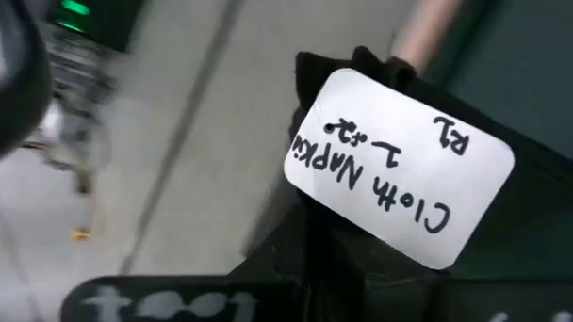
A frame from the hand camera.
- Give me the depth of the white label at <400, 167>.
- 0.3 feet
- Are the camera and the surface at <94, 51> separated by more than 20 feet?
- no
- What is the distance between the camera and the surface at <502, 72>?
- 0.8 feet
